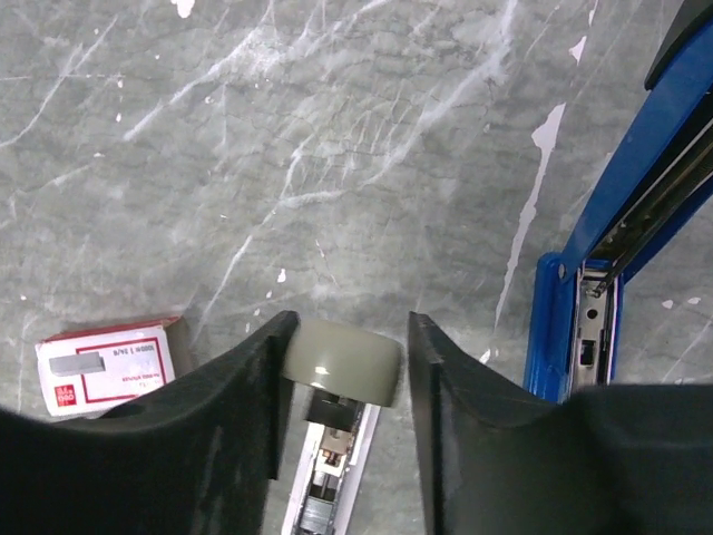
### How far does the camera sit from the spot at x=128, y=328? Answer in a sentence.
The picture puts the spot at x=128, y=328 at a depth of 23.1 cm.

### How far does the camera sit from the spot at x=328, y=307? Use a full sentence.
The distance between the camera and the spot at x=328, y=307 comes out to 22.9 cm.

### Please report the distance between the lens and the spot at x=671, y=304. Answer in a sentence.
The spot at x=671, y=304 has a depth from the camera of 20.7 cm.

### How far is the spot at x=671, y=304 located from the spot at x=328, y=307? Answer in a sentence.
A straight line from the spot at x=671, y=304 to the spot at x=328, y=307 would be 15.3 cm long.

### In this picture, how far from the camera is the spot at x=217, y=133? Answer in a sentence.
The camera sees the spot at x=217, y=133 at a depth of 22.9 cm.

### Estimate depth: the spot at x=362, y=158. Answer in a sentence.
The camera sees the spot at x=362, y=158 at a depth of 22.1 cm.

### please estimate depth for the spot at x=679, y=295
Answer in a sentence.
The z-distance from the camera to the spot at x=679, y=295 is 20.6 cm.

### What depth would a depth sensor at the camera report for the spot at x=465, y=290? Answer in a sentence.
The spot at x=465, y=290 lies at roughly 21.9 cm from the camera.

